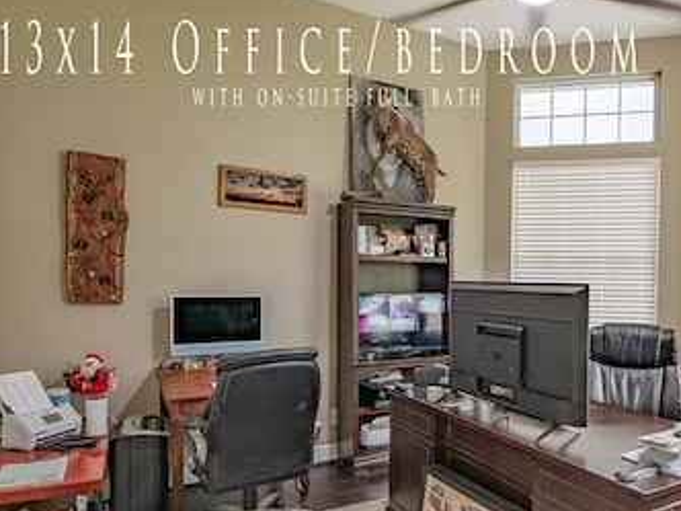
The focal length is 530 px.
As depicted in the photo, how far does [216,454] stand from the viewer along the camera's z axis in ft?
8.90

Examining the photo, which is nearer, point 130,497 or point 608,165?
point 130,497

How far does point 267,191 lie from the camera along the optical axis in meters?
4.16

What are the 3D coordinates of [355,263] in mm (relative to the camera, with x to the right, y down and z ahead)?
(159, 72, 4011)

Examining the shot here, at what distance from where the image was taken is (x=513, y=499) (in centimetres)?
194

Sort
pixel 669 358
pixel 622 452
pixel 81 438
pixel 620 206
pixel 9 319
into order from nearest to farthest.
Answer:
pixel 622 452 < pixel 669 358 < pixel 81 438 < pixel 9 319 < pixel 620 206

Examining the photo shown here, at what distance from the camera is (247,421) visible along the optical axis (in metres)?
2.73

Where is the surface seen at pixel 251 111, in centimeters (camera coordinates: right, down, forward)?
(-57, -101, 415)

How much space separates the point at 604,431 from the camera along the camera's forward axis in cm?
187

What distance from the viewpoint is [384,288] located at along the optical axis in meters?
4.46

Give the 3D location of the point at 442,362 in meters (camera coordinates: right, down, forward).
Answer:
(0.82, 0.84, 4.08)

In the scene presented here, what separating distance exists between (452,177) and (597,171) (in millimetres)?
1275

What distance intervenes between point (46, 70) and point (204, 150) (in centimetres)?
92

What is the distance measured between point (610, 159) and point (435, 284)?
1.84 m

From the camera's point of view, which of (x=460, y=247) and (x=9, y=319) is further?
(x=460, y=247)

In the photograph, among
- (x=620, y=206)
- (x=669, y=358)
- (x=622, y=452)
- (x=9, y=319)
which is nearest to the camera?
(x=622, y=452)

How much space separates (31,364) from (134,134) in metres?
1.52

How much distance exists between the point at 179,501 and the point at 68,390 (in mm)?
853

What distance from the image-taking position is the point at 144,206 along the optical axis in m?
3.86

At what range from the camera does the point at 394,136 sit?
4327 mm

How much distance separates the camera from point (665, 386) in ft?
7.78

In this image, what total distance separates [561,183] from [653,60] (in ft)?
4.10

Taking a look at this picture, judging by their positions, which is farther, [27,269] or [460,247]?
[460,247]
